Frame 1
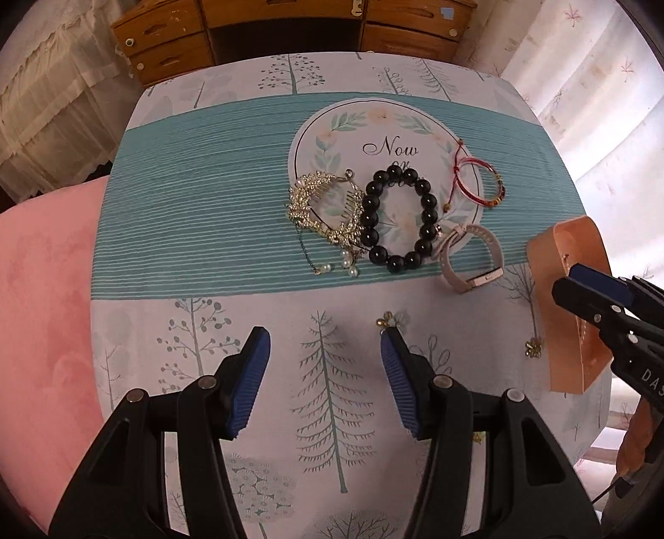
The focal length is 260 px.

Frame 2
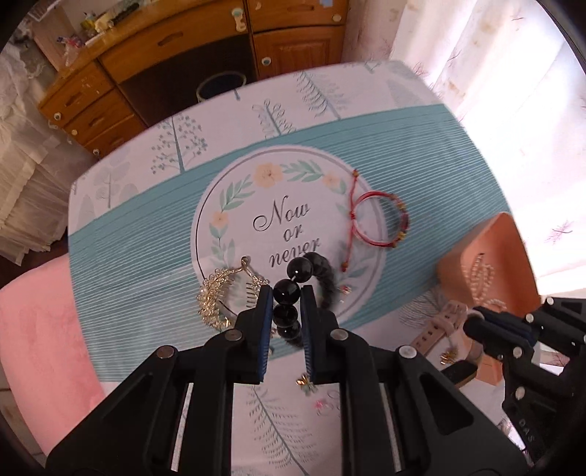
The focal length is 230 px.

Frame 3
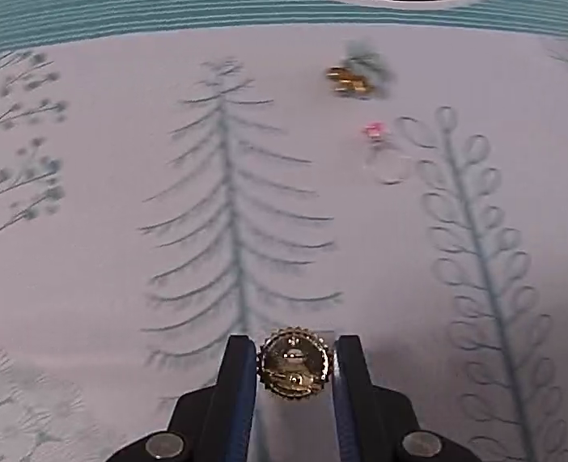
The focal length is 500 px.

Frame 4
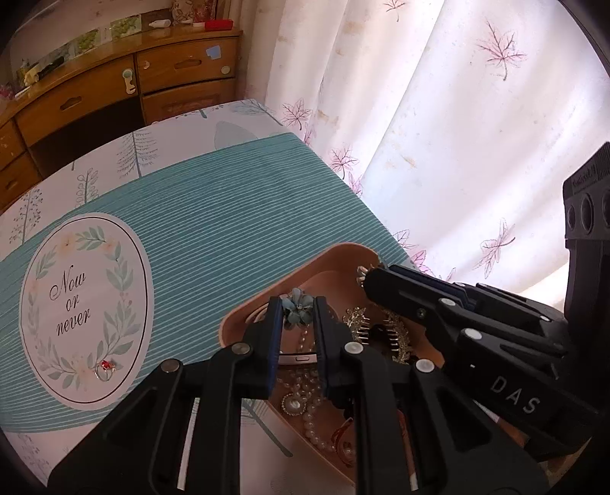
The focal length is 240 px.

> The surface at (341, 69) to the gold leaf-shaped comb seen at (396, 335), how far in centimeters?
39.9 centimetres
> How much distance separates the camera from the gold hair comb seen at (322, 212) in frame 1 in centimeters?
22.1 centimetres
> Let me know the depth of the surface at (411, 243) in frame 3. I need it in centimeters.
17.0 centimetres
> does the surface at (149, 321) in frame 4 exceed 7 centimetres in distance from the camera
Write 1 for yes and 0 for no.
1
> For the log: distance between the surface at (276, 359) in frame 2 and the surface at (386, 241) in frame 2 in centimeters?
16.3 centimetres
